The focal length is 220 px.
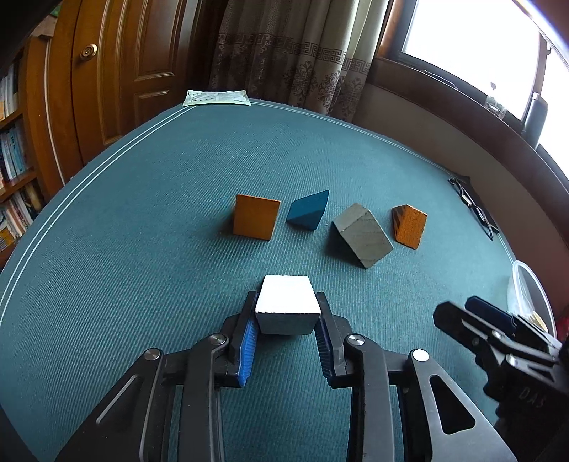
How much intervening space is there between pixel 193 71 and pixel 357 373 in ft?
3.60

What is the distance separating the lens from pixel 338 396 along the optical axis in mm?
103

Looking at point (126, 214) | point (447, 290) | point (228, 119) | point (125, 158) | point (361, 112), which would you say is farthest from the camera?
point (361, 112)

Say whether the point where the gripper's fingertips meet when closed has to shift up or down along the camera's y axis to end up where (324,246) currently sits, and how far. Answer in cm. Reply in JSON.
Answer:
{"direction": "up", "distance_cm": 3.0}

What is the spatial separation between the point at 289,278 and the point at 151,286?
0.09 meters

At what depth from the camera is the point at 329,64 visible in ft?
1.61

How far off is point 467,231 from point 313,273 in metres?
0.30

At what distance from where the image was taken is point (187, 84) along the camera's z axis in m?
0.71

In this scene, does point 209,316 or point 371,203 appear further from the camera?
point 371,203

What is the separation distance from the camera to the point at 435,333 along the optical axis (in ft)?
0.46

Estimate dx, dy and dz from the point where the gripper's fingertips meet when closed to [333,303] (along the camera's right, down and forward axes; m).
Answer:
(0.034, 0.009, 0.015)

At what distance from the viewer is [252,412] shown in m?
0.09

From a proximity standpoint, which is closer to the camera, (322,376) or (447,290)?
(322,376)

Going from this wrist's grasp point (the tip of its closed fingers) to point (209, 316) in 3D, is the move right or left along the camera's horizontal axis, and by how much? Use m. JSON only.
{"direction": "left", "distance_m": 0.045}

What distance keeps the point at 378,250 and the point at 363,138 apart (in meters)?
0.33

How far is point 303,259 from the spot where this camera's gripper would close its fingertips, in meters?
0.04

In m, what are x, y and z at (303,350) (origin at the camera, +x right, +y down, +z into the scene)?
(0.011, 0.066, 0.119)

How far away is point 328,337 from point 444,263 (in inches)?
8.00

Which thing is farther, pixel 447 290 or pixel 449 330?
pixel 447 290

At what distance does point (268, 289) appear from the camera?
115 millimetres

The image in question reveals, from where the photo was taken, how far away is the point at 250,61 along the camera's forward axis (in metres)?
0.58

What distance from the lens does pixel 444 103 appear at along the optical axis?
0.41 m

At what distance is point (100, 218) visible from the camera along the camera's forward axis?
145 mm

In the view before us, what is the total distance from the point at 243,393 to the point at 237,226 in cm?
11.3

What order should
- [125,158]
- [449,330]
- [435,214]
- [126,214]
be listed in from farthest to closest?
[435,214], [125,158], [126,214], [449,330]

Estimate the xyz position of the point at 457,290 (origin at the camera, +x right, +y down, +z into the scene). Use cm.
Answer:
(18.7, 5.4, 17.7)

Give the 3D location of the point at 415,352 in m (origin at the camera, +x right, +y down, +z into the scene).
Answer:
(0.048, 0.041, 0.062)
